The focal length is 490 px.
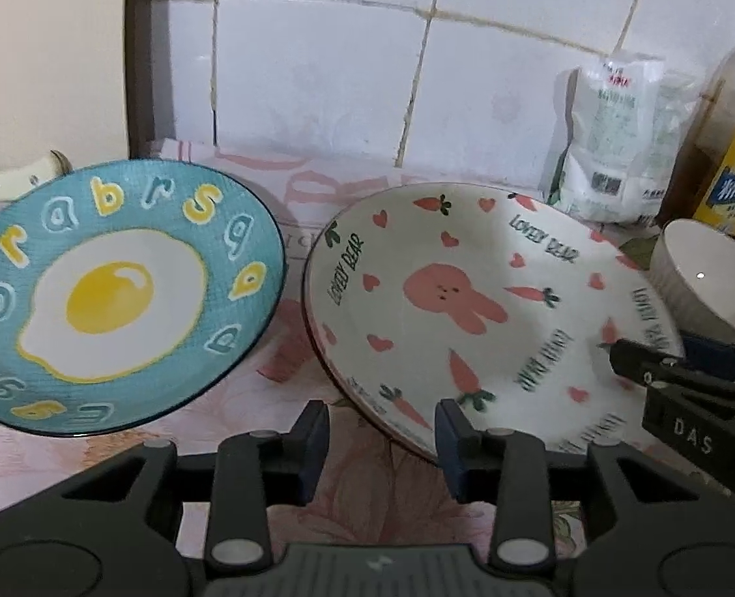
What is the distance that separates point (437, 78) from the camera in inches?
13.15

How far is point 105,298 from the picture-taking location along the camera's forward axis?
241mm

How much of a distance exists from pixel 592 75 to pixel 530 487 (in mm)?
315

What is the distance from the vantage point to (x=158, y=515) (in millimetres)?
73

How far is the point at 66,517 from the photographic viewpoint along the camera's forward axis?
0.197 feet

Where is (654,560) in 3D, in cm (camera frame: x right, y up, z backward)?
(3.9, -3.6, -5.1)

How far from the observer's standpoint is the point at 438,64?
0.325 m

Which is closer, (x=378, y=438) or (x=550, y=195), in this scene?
(x=378, y=438)

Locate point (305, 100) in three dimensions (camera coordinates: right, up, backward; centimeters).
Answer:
(-4.7, 14.9, -34.6)

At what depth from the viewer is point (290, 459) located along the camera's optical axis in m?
0.099

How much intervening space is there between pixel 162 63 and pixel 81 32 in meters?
0.078

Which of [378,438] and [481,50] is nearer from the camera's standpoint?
[378,438]

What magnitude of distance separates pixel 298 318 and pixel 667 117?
0.317 meters

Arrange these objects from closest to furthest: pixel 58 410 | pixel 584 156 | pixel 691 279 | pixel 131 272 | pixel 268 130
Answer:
pixel 58 410 < pixel 131 272 < pixel 691 279 < pixel 584 156 < pixel 268 130

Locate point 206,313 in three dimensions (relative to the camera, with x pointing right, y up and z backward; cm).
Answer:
(-8.3, -0.8, -24.4)

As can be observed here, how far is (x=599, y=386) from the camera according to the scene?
0.719ft

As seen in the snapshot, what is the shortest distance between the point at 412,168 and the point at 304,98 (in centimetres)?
10.4

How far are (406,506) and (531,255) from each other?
0.558 ft

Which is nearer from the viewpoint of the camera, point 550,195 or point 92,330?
point 92,330

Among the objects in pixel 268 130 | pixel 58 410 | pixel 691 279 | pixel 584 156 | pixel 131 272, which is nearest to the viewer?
pixel 58 410

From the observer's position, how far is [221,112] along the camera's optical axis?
0.350m

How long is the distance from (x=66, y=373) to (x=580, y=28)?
397 mm

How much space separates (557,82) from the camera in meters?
0.330
